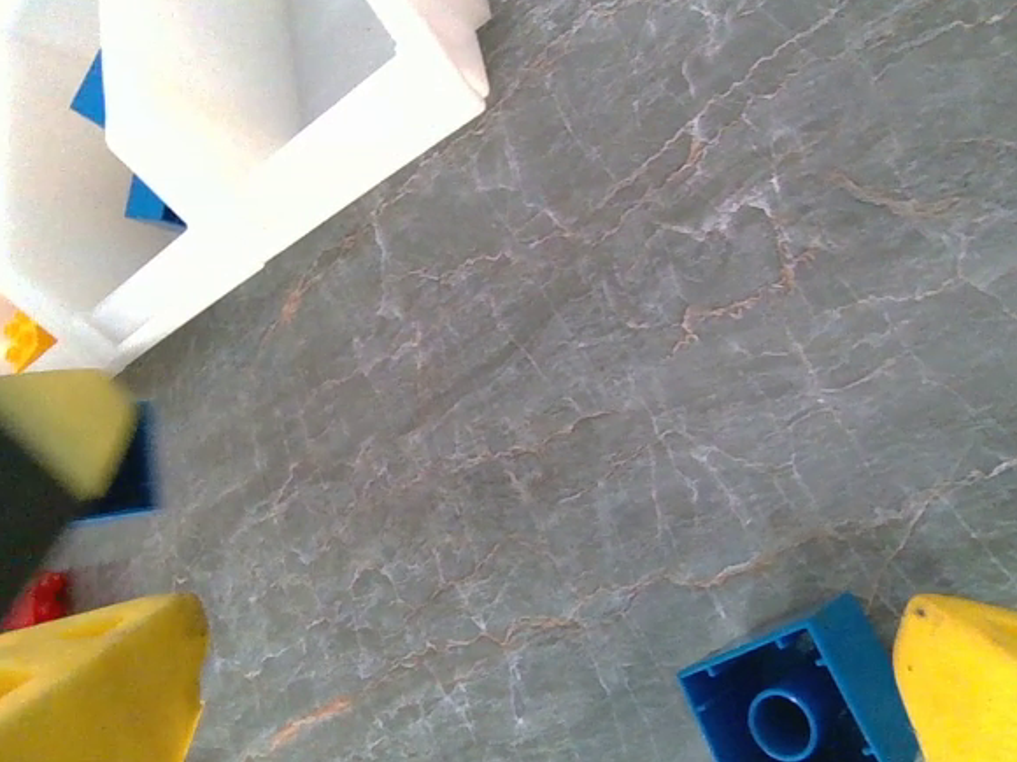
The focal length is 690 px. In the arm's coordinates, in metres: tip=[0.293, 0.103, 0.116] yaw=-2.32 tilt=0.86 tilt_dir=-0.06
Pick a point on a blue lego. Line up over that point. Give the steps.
Blue lego: at (798, 710)
Going straight down, the gripper lands at: (786, 564)
Gap right in the picture ≈ 0.010 m
Gap up in the picture ≈ -0.026 m
Picture right, in the arm's axes = (cos(yaw), sin(yaw)) = (cos(-2.32), sin(-2.32)) = (-0.681, -0.732)
Picture up, in the arm's axes = (-sin(yaw), cos(yaw)) = (0.732, -0.681)
Move = gap right * picture right + gap up * picture up = 0.010 * (-0.681, -0.732) + (-0.026) * (0.732, -0.681) = (-0.026, 0.010) m
New position = tip + move = (0.293, 0.103) + (-0.026, 0.010) = (0.267, 0.113) m
Length of the move = sqrt((-0.026)^2 + 0.010^2) = 0.028 m
Lined up already (within 0.02 m)? 0.028 >= 0.02, so no
